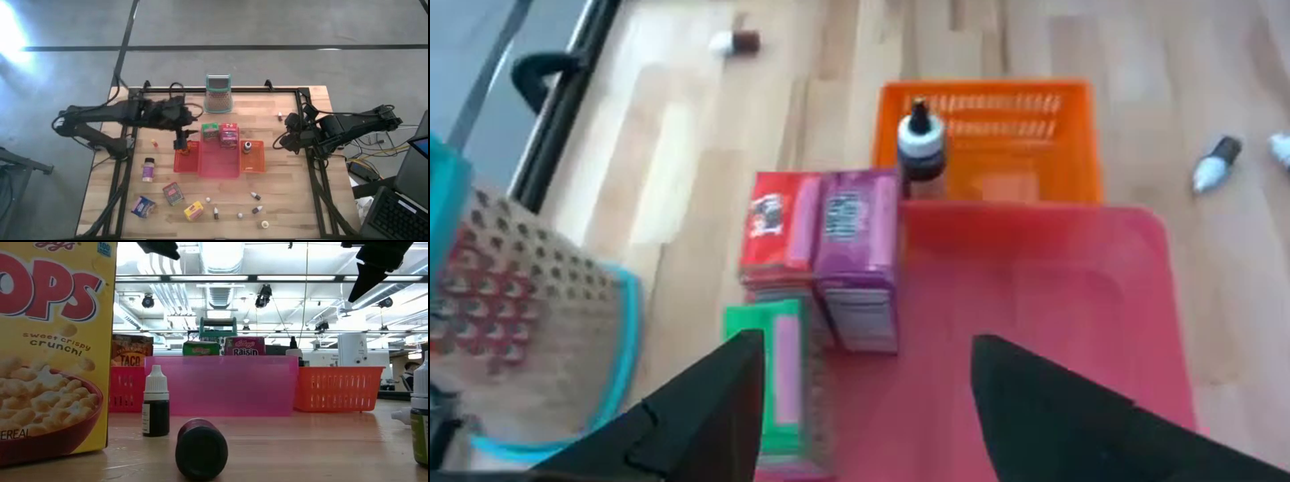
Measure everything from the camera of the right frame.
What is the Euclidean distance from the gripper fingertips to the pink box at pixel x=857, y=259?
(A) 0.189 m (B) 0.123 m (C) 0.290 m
(A)

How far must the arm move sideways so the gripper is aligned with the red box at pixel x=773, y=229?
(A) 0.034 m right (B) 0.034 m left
(B)

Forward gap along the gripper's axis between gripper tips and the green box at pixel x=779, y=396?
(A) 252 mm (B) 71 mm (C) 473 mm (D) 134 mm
(D)

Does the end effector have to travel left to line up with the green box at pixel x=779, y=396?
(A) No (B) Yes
(B)

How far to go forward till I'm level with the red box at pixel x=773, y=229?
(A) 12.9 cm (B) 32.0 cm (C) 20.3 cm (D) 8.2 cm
(C)

